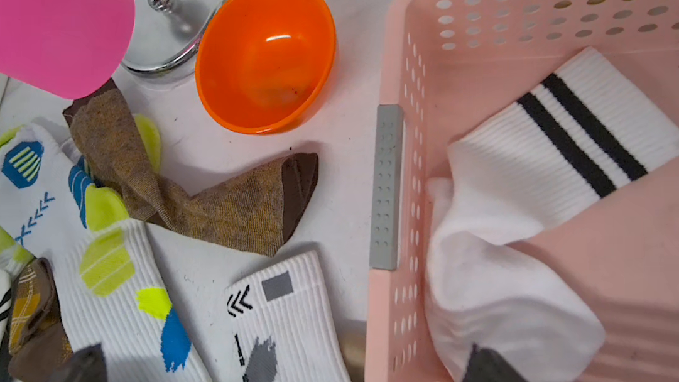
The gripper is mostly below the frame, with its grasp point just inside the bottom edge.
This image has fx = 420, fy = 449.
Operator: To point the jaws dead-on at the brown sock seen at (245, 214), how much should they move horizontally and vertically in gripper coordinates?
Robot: It's 3.1 cm left and 10.1 cm down.
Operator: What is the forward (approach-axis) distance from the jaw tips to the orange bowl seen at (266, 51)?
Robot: 26.7 cm forward.
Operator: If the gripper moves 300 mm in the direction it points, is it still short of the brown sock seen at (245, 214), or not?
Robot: no
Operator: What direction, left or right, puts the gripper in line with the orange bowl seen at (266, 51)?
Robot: For the orange bowl seen at (266, 51), it's left.
